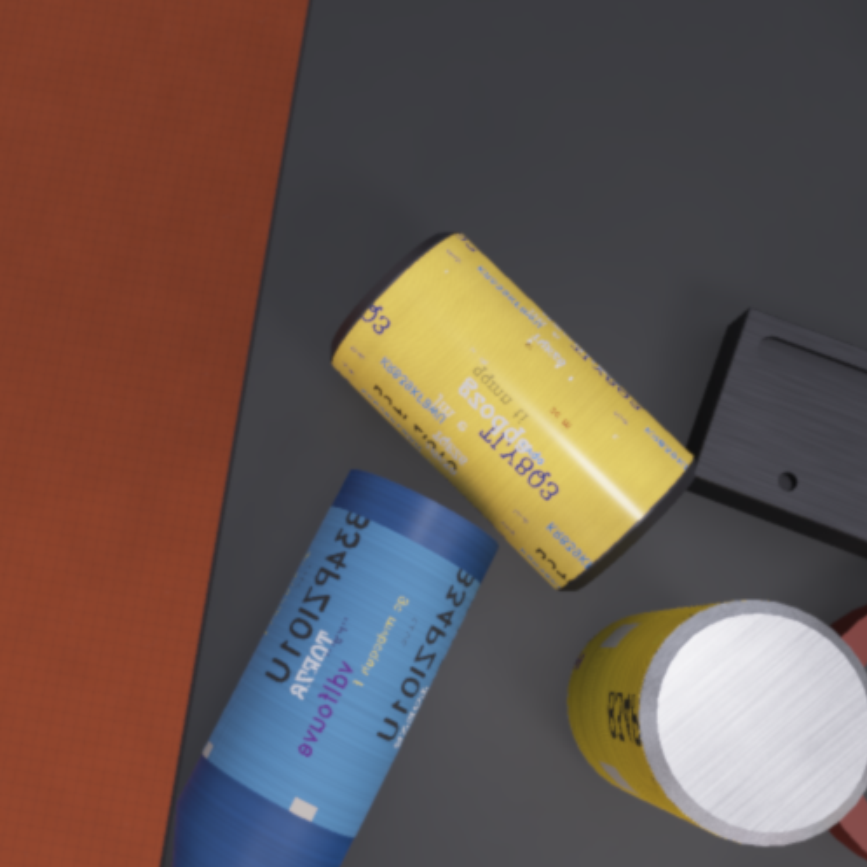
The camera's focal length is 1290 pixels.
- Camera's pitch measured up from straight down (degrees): 11
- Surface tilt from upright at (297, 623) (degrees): 46
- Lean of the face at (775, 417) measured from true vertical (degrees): 90
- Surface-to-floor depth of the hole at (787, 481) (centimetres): 0.7
